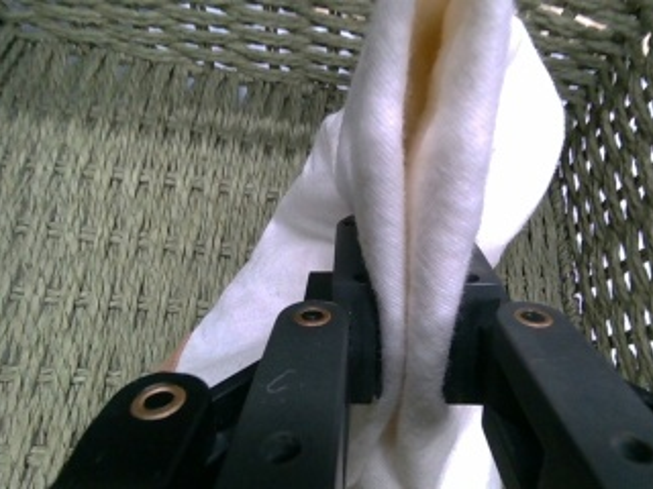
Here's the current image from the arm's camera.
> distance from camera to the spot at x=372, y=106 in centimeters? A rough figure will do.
~8 cm
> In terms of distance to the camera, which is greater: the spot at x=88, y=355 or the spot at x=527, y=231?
the spot at x=527, y=231
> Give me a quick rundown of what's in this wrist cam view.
The black gripper is closed on a piece of white fabric, which is bunched up into a fold between the jaws. Behind it is a green woven surface, with more open weave along the top and right side.
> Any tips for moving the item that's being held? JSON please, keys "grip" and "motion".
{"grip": "keep the jaws closed on the bunched fold so the soft fabric doesn't slip out", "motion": "lift slowly and straight up so the loose part doesn't snag on the weave"}
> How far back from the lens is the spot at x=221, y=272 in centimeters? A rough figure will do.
~18 cm
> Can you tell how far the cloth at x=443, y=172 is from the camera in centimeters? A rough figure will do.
~7 cm
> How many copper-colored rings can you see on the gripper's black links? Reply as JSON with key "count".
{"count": 3}
